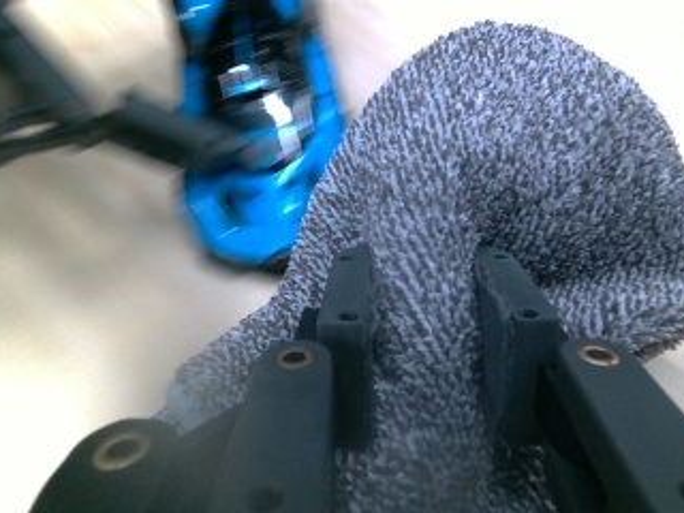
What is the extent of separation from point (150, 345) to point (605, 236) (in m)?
0.151

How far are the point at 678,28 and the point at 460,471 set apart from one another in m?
0.233

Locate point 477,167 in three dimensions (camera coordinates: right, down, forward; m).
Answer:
(0.026, -0.017, 0.087)

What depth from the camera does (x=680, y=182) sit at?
80 millimetres

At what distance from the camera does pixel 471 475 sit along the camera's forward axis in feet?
0.237

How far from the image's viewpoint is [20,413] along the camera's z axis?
168 millimetres

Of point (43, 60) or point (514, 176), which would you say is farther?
point (43, 60)

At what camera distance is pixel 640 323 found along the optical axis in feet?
0.244

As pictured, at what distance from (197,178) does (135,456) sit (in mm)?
124

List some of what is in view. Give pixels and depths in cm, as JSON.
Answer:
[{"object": "car", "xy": [259, 137], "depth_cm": 17.0}, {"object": "grey terry cloth", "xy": [526, 161], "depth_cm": 8.5}]

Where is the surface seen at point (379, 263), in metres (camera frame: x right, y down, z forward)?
(0.007, 0.001, 0.089)

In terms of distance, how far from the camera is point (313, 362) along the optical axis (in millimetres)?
63

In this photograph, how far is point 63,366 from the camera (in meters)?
0.173

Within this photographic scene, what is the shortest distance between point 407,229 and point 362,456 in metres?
0.041

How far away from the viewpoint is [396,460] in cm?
7.3

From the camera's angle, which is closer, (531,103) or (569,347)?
(569,347)

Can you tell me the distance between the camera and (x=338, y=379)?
0.225 ft

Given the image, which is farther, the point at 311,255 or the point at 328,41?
the point at 328,41
